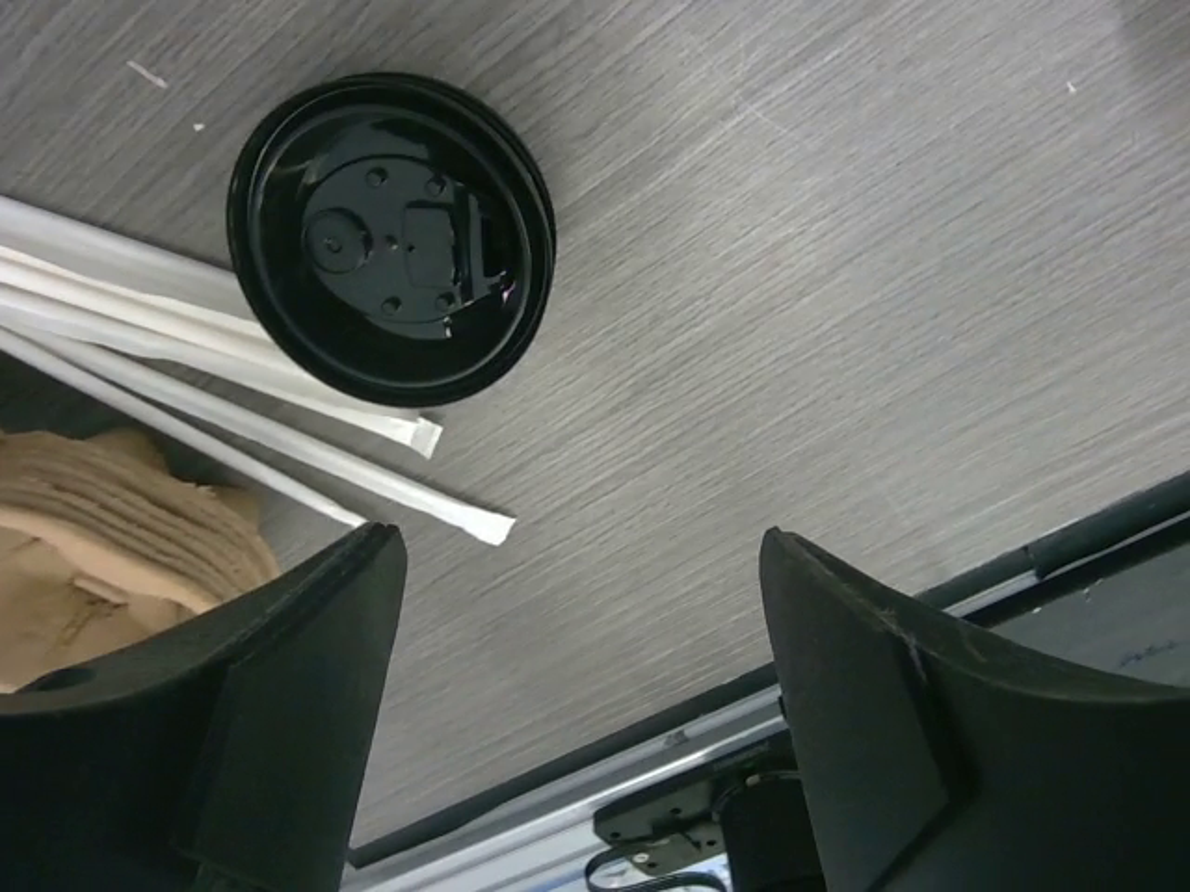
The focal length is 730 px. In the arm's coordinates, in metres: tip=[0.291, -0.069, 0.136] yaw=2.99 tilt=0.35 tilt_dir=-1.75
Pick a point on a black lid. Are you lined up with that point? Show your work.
Black lid: at (391, 214)
Going straight down, the gripper lands at: (579, 323)
Offset right in the picture ≈ -0.054 m
Offset up in the picture ≈ 0.043 m
Picture right, in the arm's axes = (cos(yaw), sin(yaw)) = (cos(2.99), sin(2.99)) = (-0.989, 0.151)
Picture up, in the arm's axes = (-sin(yaw), cos(yaw)) = (-0.151, -0.989)
Move = offset right * picture right + offset up * picture up = -0.054 * (-0.989, 0.151) + 0.043 * (-0.151, -0.989) = (0.047, -0.051) m
Goal = tip + move = (0.291, -0.069) + (0.047, -0.051) = (0.338, -0.120) m
Length of the move = sqrt(0.047^2 + (-0.051)^2) = 0.069 m
Lined up (within 0.02 m)? 0.069 >= 0.02, so no
